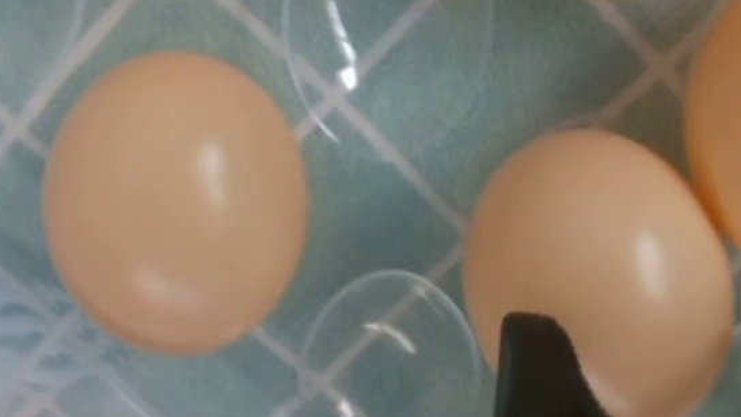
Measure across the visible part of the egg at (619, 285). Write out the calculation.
Real size: about 4.6 cm
Edge pixels: (478, 205), (728, 348)
Size in pixels = sqrt((728 - 478)^2 + (348 - 205)^2) = 288 px
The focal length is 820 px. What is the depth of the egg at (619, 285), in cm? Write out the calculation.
Depth = focal length * real size / size in pixels = 820 * 4.6 / 288 = 13.1 cm
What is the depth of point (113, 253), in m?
0.13
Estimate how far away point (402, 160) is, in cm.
16.9
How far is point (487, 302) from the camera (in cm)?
13.8
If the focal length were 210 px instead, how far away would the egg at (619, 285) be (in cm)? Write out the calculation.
Depth = focal length * real size / size in pixels = 210 * 4.6 / 288 = 3.4 cm
